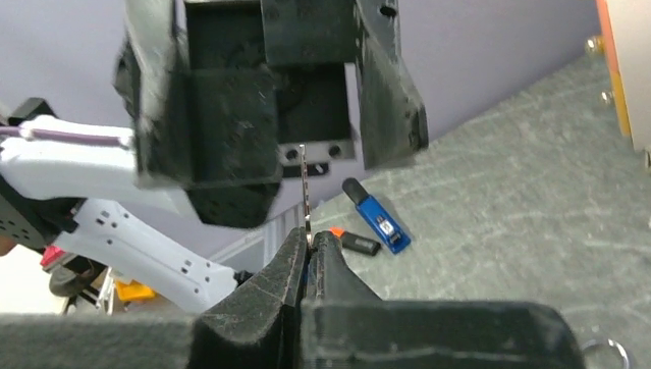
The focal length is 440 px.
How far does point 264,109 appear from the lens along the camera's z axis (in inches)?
7.69

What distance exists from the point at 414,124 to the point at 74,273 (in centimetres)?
178.7

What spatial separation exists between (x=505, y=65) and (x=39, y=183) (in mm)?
664

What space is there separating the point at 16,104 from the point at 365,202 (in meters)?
0.593

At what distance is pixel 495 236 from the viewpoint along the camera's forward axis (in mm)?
562

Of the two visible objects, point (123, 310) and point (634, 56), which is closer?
point (634, 56)

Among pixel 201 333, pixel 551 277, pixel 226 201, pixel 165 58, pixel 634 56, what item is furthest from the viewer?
pixel 551 277

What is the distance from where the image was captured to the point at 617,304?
1.408 ft

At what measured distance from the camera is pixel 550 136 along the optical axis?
621mm

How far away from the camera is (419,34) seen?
2.213ft

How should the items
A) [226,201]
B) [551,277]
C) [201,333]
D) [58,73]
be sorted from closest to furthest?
[201,333], [226,201], [551,277], [58,73]

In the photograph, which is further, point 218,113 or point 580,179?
point 580,179

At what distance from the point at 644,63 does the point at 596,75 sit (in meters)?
0.300

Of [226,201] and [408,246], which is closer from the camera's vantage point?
[226,201]

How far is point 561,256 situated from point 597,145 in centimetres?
17.2

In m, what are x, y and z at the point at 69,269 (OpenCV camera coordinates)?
(-0.957, 0.318, 1.656)

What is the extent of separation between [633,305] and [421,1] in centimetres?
47.3

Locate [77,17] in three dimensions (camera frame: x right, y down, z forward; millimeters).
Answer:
(-366, -246, 654)

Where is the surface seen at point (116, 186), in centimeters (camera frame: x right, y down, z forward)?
(-17.4, 0.1, 36.9)

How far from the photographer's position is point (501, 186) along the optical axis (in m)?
0.612

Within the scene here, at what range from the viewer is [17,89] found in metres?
0.713

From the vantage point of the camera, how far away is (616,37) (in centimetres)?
37.6

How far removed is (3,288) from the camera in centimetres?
248.1
